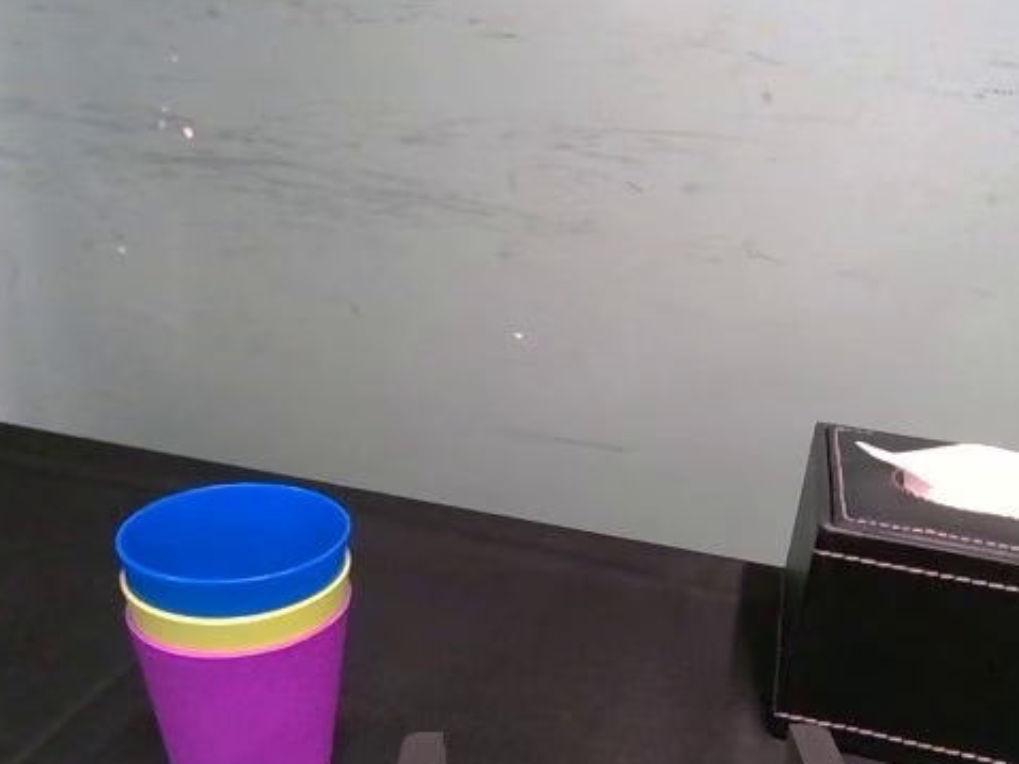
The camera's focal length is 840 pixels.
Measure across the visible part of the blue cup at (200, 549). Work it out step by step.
True size: about 6.1 cm
Opposite edges: (116, 549), (346, 549)
Size in the image = 346 - 116 = 230 px
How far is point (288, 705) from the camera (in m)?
0.239
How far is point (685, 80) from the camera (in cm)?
62.4
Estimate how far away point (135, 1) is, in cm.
71.0
